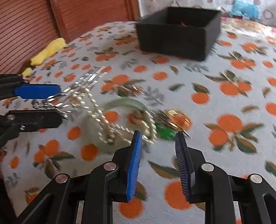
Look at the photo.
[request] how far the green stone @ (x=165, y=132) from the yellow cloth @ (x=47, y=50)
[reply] Close to 27.5 inches.
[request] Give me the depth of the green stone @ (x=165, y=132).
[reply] About 6.2 inches from the camera.
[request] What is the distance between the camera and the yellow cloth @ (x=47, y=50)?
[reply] Maybe 24.0 inches.
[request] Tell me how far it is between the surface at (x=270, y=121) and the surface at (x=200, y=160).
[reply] I'd say 4.6 inches.
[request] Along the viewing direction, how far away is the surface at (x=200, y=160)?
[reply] The depth is 3.4 inches.
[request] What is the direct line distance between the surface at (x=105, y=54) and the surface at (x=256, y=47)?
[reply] I get 11.9 inches.
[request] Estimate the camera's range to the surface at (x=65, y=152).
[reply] Depth: 6.7 inches.
